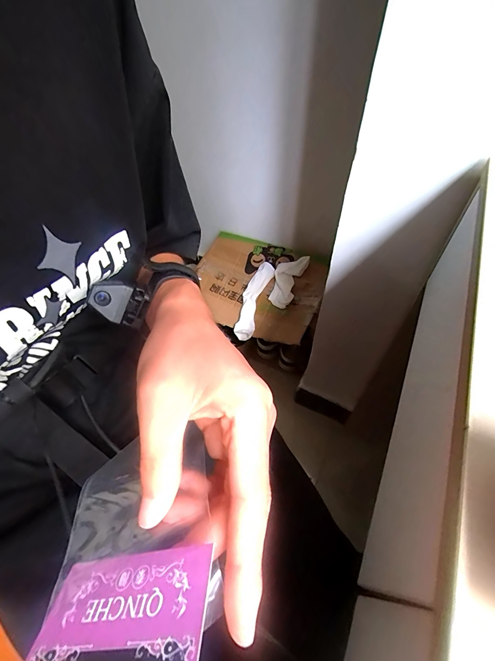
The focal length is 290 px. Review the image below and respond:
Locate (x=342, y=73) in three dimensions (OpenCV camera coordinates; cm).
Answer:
(18.9, -51.2, 58.6)

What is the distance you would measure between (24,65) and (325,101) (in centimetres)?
71.0

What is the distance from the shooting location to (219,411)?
0.451ft

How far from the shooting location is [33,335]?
0.204 metres

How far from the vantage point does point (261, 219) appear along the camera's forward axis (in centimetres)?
109.1

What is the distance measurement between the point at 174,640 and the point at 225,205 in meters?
1.221

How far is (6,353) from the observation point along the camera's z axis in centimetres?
19.0

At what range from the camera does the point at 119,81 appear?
0.625 ft

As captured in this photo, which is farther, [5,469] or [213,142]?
[213,142]

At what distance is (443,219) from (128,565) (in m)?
0.518

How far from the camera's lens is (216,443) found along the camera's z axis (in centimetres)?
17.5

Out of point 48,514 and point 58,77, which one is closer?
point 58,77

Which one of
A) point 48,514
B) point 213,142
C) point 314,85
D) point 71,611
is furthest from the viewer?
point 213,142

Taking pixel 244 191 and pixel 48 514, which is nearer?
pixel 48 514

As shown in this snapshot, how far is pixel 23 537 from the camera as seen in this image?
26.1 centimetres

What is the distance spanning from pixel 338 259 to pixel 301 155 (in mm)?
386

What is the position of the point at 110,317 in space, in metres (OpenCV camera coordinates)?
(-0.107, -0.011, 0.230)

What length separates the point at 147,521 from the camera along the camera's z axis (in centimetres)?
13.3

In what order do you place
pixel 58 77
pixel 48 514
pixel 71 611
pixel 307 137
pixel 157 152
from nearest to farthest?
pixel 71 611 < pixel 58 77 < pixel 157 152 < pixel 48 514 < pixel 307 137

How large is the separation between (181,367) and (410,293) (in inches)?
24.02

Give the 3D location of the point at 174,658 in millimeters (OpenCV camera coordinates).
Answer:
(-23, 104, 93)

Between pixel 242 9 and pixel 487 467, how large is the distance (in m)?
1.161

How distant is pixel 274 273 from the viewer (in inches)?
36.70
